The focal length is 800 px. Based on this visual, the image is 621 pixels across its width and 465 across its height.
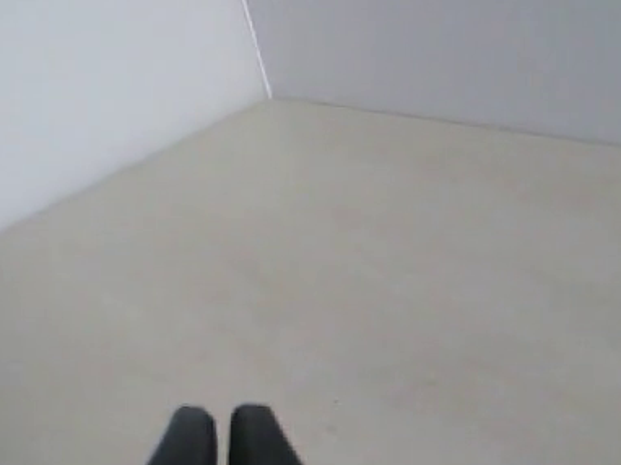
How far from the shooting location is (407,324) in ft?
1.852

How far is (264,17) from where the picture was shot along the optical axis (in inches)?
40.43

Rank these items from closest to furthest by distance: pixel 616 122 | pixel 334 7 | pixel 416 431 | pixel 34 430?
pixel 416 431, pixel 34 430, pixel 616 122, pixel 334 7

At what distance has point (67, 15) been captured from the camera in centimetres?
89.4

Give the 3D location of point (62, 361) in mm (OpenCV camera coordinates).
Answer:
(-200, 105, 630)

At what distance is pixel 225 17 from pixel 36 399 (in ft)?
1.997

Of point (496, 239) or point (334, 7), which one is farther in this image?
point (334, 7)

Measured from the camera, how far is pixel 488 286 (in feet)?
1.908

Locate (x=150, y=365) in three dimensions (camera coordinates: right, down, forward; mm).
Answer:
(-121, 100, 597)

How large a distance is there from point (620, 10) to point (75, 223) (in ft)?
1.894

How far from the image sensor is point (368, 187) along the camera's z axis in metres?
0.784

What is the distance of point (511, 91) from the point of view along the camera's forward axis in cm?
78.9

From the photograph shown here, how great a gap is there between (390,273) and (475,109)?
277 millimetres

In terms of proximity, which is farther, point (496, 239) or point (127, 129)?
point (127, 129)

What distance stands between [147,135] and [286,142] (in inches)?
7.35

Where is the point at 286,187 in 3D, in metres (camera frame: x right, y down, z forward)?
(-0.025, -0.046, 0.833)

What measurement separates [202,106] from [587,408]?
2.337 feet

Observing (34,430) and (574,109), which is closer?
(34,430)

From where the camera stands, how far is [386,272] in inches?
24.94

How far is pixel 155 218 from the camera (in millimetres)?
845

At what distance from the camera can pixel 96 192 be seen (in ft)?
3.149

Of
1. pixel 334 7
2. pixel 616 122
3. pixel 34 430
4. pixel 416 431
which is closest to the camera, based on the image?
pixel 416 431

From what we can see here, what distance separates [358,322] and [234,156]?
42.3 centimetres
